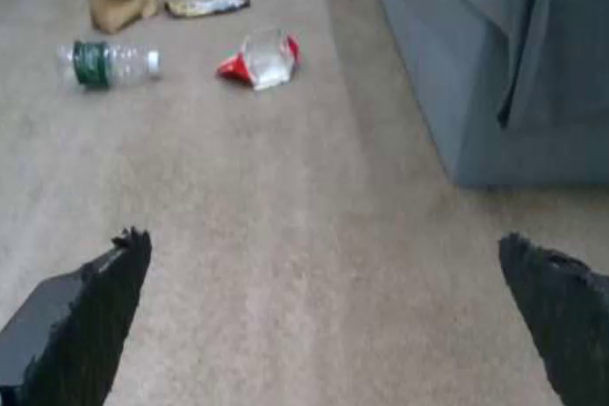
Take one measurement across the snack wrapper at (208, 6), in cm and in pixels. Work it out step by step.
Physical size: about 20.1 cm
Endpoints: (165, 10), (250, 4)
Apparent size = sqrt((250 - 165)^2 + (10 - 4)^2) = 85 px
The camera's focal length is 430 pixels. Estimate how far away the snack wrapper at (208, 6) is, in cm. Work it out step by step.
Depth = focal length * physical size / apparent size = 430 * 20.1 / 85 = 101.7 cm
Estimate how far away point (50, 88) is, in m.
0.807
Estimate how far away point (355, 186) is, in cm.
60.4
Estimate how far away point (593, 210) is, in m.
0.555
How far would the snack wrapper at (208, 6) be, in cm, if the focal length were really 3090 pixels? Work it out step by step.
Depth = focal length * physical size / apparent size = 3090 * 20.1 / 85 = 730.7 cm
